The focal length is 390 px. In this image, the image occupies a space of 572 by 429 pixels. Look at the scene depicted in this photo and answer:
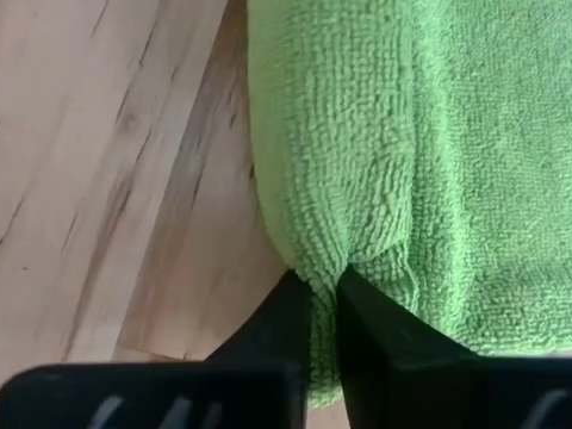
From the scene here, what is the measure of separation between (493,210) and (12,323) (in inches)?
4.88

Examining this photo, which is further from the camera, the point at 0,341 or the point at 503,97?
the point at 503,97

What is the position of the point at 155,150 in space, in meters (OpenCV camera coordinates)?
(-0.031, -0.015, 0.091)

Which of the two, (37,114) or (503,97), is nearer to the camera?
(37,114)

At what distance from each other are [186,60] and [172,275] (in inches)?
2.05

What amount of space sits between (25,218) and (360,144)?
80 mm

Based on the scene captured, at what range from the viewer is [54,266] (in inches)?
3.36

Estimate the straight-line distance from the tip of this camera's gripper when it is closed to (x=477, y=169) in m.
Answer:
0.06

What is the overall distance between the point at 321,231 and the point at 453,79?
61mm

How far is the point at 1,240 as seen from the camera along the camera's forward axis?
0.08m

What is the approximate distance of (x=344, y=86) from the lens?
0.10m

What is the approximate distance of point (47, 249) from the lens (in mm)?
85

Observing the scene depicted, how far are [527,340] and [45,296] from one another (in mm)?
122

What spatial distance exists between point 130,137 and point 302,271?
0.05 meters

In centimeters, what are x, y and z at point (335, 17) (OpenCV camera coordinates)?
(1.2, -4.9, 9.6)

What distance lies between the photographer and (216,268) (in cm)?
9.3

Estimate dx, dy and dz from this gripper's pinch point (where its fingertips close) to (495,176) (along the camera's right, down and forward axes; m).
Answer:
(0.051, -0.030, 0.002)

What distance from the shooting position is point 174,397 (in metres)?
0.04

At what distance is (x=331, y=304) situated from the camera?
0.09 m

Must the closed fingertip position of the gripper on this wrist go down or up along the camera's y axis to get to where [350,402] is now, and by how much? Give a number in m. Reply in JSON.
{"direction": "down", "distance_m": 0.020}

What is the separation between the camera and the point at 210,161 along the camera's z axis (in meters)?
0.09

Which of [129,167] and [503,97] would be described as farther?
[503,97]

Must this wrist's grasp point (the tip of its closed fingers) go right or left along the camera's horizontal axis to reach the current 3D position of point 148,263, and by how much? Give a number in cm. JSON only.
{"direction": "left", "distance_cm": 4.1}

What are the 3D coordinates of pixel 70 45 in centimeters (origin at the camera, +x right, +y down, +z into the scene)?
(-5.0, -3.9, 8.8)

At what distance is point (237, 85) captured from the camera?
0.10m
